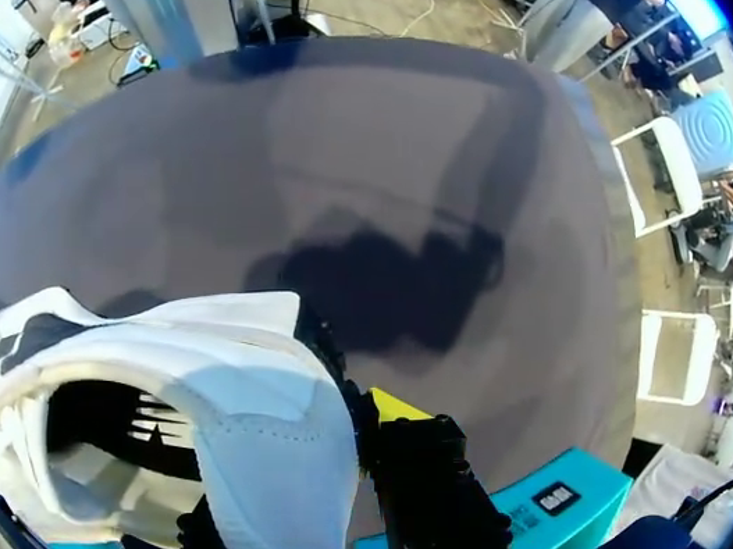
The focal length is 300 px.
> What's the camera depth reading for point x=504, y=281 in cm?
31.1 cm
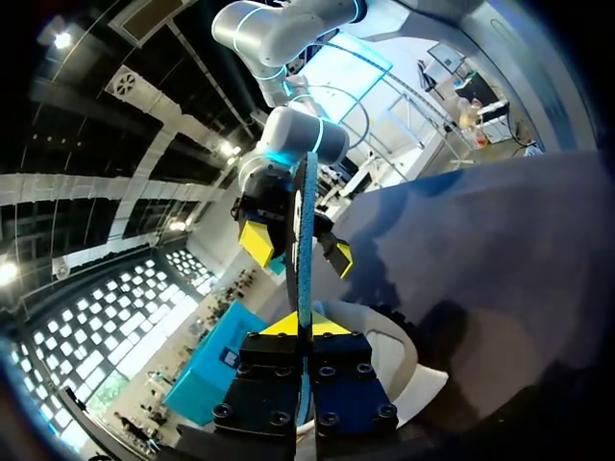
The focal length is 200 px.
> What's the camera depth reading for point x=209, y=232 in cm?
729.9 cm
